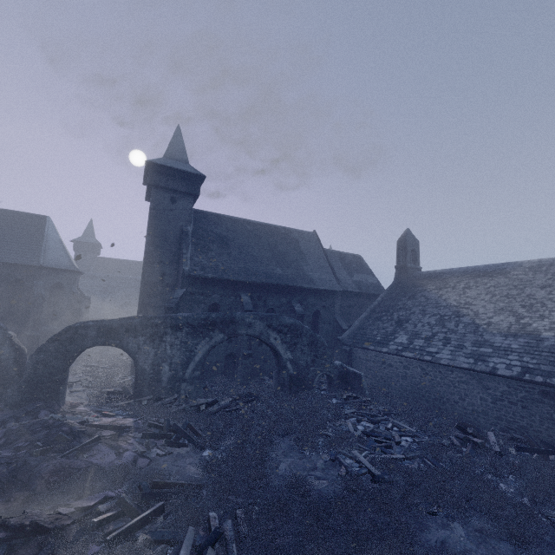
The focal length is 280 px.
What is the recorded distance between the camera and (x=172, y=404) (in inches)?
532

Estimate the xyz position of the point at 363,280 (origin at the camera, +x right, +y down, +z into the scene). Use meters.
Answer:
(8.53, 0.30, 27.42)

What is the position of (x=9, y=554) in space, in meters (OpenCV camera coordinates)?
(-4.79, 4.95, 4.95)

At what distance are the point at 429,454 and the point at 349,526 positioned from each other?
5278mm

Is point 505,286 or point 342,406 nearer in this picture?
point 342,406

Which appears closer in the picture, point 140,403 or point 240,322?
point 140,403

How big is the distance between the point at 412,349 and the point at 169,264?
57.5 feet

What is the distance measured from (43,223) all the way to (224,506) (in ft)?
91.0

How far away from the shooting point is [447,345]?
15.6m

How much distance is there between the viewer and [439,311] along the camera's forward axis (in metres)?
18.3

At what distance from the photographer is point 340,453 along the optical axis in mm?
9875

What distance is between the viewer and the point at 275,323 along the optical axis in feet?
54.2

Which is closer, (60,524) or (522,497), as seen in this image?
(60,524)

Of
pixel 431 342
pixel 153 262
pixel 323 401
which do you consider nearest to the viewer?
pixel 323 401

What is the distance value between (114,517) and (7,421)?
7.63 metres

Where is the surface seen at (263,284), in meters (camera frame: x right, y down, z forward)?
(-1.10, 0.56, 21.27)

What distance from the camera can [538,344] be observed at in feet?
41.0

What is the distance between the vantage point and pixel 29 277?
71.0ft

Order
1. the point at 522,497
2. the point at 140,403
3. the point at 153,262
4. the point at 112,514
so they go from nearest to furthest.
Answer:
the point at 112,514
the point at 522,497
the point at 140,403
the point at 153,262

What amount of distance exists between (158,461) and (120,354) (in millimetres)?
19454

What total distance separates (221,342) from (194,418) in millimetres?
4184

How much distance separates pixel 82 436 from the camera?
9.27m

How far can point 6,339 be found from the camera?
12750 mm
